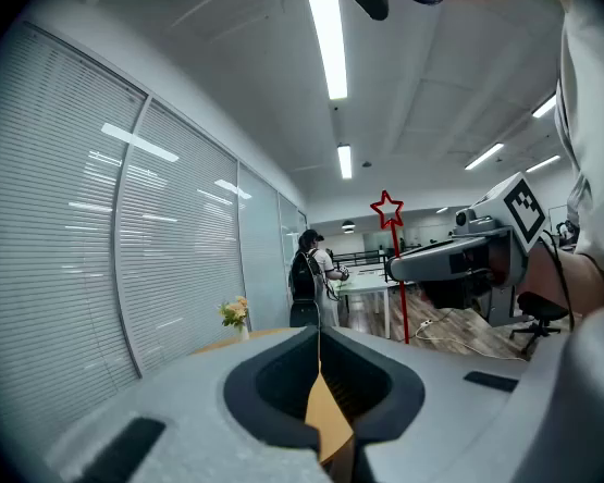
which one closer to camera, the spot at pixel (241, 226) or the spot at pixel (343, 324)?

The spot at pixel (241, 226).

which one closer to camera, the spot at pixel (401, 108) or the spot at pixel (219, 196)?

The spot at pixel (219, 196).

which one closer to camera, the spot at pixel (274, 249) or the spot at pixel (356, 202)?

The spot at pixel (274, 249).

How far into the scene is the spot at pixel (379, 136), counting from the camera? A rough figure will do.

2.9 metres.

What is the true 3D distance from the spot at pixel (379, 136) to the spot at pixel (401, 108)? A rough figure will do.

0.8 metres.

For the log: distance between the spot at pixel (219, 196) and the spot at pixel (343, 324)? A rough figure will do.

2.4 metres.

